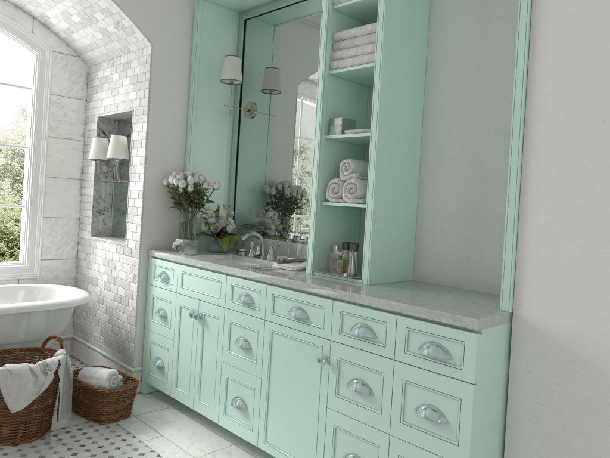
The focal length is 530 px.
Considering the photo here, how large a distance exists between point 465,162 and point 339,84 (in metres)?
0.94

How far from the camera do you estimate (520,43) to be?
7.85 ft

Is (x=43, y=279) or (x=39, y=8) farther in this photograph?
(x=43, y=279)

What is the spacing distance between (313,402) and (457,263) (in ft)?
3.71

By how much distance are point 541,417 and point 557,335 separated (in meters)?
0.37

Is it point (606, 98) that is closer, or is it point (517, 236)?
point (606, 98)

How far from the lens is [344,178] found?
125 inches

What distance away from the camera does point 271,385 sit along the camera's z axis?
10.2ft

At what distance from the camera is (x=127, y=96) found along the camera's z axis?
4.38 m

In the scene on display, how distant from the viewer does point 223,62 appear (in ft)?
14.9

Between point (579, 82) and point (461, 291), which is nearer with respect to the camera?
point (579, 82)

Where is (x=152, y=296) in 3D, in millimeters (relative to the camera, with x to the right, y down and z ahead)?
(-1185, 699, 4108)

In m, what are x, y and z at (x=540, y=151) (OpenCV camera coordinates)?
(1.04, -0.24, 2.33)

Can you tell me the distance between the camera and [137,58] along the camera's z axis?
4287 millimetres

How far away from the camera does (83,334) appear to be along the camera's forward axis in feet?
15.8

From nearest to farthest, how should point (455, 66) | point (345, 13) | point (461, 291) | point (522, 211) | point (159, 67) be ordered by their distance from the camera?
point (522, 211) < point (461, 291) < point (455, 66) < point (345, 13) < point (159, 67)

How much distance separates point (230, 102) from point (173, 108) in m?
0.46

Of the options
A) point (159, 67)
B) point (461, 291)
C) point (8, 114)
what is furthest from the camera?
point (8, 114)

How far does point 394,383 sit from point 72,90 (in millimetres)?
4013

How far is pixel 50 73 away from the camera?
4750 millimetres

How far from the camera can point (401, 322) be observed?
96.6 inches

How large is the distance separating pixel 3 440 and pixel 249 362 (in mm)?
1562

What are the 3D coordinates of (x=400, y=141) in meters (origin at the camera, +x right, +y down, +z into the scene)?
(0.56, -0.38, 3.11)
